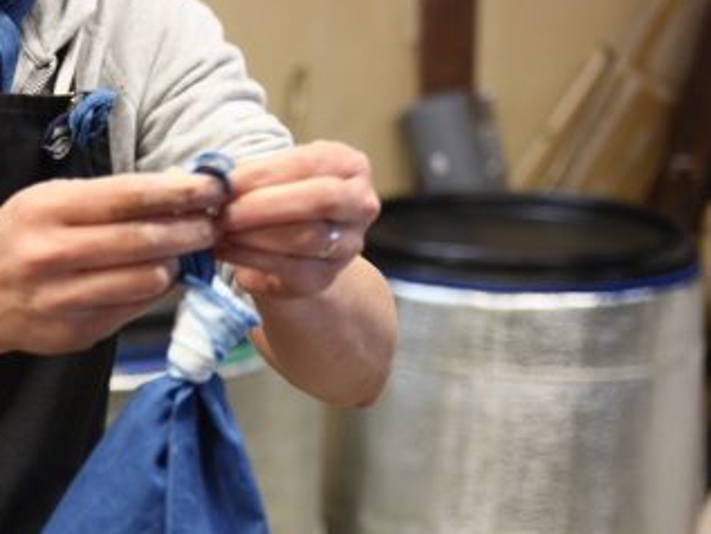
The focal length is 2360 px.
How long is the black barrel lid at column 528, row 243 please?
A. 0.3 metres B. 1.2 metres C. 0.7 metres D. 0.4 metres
D. 0.4 metres
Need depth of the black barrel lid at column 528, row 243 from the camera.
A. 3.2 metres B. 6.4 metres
A. 3.2 metres
